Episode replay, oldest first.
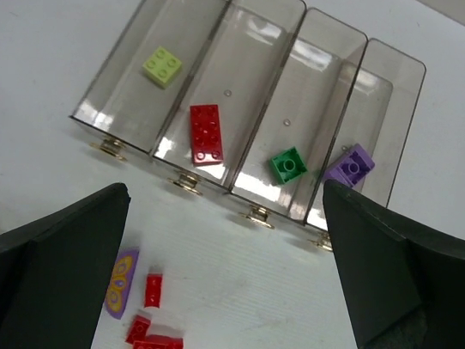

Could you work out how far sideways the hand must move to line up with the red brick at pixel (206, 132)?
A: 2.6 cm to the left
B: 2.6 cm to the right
A
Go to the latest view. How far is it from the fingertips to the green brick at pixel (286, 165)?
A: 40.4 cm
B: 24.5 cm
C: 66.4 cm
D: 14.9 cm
B
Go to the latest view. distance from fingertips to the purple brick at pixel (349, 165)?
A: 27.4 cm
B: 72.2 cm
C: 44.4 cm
A
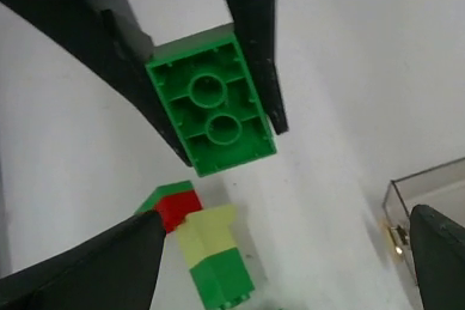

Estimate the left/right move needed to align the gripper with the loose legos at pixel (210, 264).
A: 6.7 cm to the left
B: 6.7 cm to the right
A
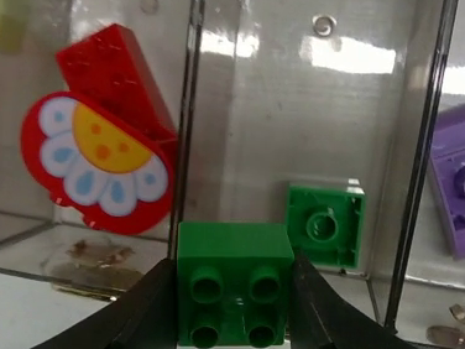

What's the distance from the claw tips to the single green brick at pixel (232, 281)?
1.5 cm
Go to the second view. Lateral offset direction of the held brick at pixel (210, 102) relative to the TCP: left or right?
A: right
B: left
B
